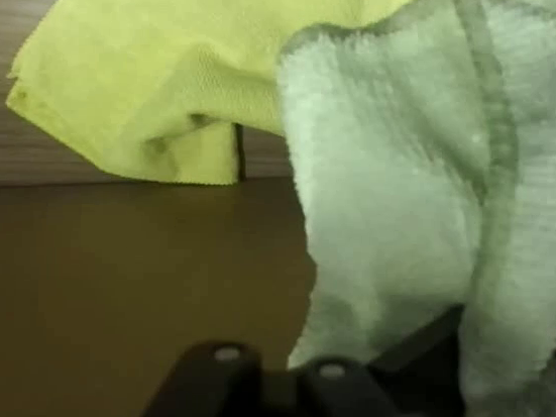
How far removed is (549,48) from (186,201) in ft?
1.09

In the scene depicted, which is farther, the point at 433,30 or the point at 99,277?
the point at 99,277

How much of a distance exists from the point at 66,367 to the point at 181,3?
20.8cm

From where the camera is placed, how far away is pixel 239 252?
1.259 feet

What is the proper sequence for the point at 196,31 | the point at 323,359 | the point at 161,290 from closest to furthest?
the point at 323,359, the point at 161,290, the point at 196,31

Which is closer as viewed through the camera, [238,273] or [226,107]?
[238,273]

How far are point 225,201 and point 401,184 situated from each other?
309 mm

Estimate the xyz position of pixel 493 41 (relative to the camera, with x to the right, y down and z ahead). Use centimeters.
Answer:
(4.2, -3.2, 14.0)

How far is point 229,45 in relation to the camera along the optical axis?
420 millimetres

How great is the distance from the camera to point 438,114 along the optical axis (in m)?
0.14

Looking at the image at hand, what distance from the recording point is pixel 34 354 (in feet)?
1.04

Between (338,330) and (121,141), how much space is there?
0.32 meters

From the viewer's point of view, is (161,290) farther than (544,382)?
Yes

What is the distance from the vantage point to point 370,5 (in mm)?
397

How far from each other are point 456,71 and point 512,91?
0.01 m

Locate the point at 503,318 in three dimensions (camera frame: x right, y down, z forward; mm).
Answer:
(43, 21, 136)

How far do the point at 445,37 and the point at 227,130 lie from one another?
1.040ft

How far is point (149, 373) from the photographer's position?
0.974 ft

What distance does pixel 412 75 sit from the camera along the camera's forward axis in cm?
14.2

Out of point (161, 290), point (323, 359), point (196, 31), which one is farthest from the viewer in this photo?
point (196, 31)

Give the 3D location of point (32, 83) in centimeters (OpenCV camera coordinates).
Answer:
(-14.2, -7.3, 45.3)

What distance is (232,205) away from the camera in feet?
1.45

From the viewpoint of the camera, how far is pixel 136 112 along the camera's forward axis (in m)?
0.43
